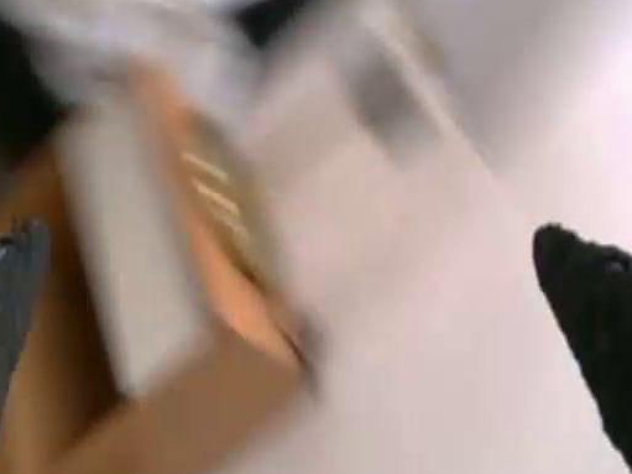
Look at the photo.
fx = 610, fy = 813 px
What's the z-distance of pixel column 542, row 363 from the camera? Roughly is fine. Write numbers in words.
One hundred two centimetres.
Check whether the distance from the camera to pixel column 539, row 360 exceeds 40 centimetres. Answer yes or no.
Yes.
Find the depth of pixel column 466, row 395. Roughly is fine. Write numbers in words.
One hundred two centimetres.
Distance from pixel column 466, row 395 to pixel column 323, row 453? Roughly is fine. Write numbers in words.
Twenty-five centimetres.
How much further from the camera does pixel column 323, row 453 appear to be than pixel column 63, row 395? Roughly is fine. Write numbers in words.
Sixteen centimetres.
